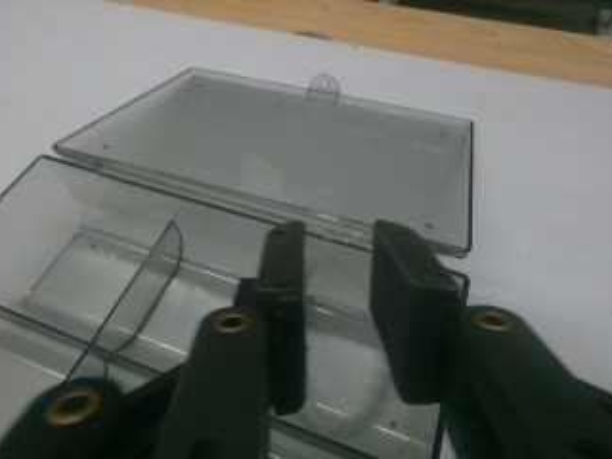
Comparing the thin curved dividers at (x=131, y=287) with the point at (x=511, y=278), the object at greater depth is the point at (x=511, y=278).
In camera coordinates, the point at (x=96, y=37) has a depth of 31.0 cm.
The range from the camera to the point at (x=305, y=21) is 34.9 cm.
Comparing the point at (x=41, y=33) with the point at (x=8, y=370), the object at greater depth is the point at (x=41, y=33).
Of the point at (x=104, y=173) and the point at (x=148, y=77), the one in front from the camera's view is the point at (x=104, y=173).
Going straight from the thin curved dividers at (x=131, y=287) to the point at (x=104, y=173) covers 5.1 cm.
